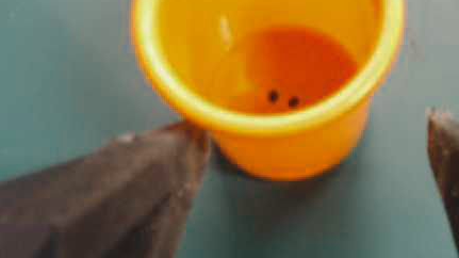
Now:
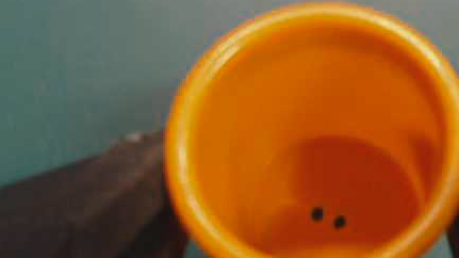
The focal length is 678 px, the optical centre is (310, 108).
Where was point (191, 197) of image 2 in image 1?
moved
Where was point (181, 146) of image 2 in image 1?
moved
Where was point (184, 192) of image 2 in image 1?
moved
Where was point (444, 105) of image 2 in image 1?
moved
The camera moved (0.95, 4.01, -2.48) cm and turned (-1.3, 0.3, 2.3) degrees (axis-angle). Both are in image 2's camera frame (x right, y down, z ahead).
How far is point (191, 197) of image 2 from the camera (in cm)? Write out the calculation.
Match in image 1: it moved, so can't triangulate
Estimated depth ~ 11.9 cm
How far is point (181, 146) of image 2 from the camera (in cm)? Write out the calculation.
Match in image 1: it moved, so can't triangulate
Estimated depth ~ 12.3 cm
